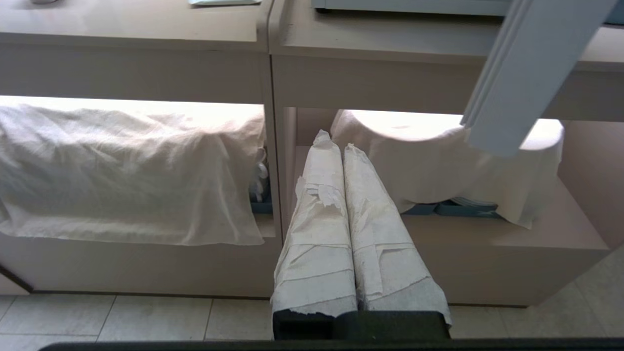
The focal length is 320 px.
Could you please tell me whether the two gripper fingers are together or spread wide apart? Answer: Close together
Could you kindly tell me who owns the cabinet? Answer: I'm sorry, but I can't tell from the photo who owns the cabinet.
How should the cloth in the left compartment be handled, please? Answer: Pinch it gently by an edge and lift it slowly, so that whatever is beneath it isn't disturbed.
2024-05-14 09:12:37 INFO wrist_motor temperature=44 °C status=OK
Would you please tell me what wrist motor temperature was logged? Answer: The logged wrist motor temperature was 44 °C.
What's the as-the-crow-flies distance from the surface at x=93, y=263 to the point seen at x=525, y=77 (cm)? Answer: 107.6 centimetres
